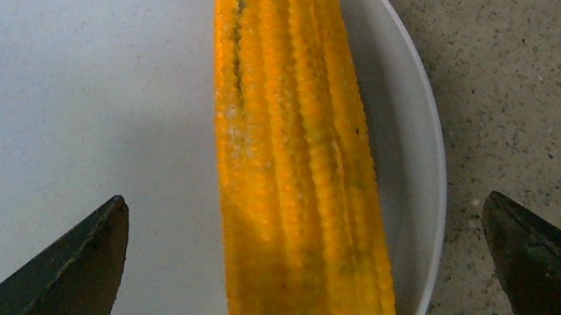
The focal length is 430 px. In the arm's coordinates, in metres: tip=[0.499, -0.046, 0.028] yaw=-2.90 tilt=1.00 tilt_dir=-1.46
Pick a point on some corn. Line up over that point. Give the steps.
Corn: pixel (296, 149)
Going straight down, the gripper lands at: (287, 218)
Offset right in the picture: about 0.001 m
Offset up in the picture: about 0.018 m
Picture right, in the arm's axes = (cos(yaw), sin(yaw)) = (cos(-2.90), sin(-2.90)) = (-0.971, -0.239)
Picture up, in the arm's axes = (-sin(yaw), cos(yaw)) = (0.239, -0.971)
Move = offset right * picture right + offset up * picture up = 0.001 * (-0.971, -0.239) + 0.018 * (0.239, -0.971) = (0.003, -0.018) m
Target = tip + move = (0.499, -0.046) + (0.003, -0.018) = (0.502, -0.064) m
Distance to move = sqrt(0.003^2 + (-0.018)^2) = 0.018 m
Already lined up (within 0.02 m)? 0.018 < 0.02, so yes
